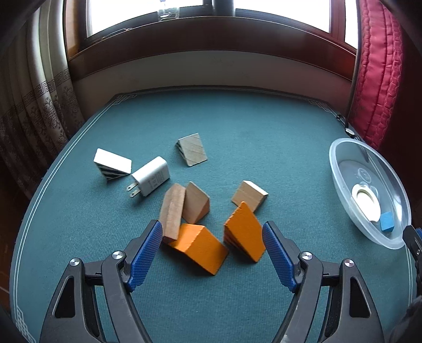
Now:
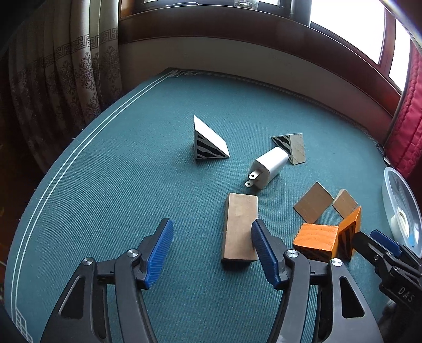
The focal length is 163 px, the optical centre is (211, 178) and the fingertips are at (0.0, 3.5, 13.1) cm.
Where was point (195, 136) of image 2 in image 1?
[96, 165]
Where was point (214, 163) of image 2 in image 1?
[118, 181]
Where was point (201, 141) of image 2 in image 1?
[102, 167]
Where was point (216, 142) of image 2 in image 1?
[117, 165]
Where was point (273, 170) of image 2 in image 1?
[145, 180]
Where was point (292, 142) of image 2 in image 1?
[183, 145]
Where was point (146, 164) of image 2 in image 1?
[78, 191]
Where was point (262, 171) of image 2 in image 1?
[137, 183]
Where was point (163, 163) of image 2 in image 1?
[88, 188]
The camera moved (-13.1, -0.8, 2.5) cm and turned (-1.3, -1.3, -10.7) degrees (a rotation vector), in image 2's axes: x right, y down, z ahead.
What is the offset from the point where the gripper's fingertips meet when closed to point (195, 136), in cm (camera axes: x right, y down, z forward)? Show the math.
In image 1: (96, 165)
Lens distortion: too large to triangulate
Depth ≈ 16.1 cm
Right of the camera ≈ -1.6 cm
Down from the camera ≈ -4.3 cm
From the fingertips = (right, down, depth) - fingertips = (-1.6, -4.3, 16.1) - (0.0, 3.5, 13.1) = (-1.6, -7.8, 3.0) cm
Between the fingers? no
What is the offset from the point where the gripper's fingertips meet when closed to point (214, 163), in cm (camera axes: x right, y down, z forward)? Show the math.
In image 1: (118, 181)
Lens distortion: too large to triangulate
Depth ≈ 18.6 cm
Right of the camera = (x - centre x) * depth / focal length = (214 - 211) * 18.6 / 163 = 0.3 cm
Down from the camera = (y - centre y) * depth / focal length = (163 - 178) * 18.6 / 163 = -1.7 cm
From the fingertips = (right, down, depth) - fingertips = (0.3, -1.7, 18.6) - (0.0, 3.5, 13.1) = (0.3, -5.2, 5.5) cm
Between the fingers? no
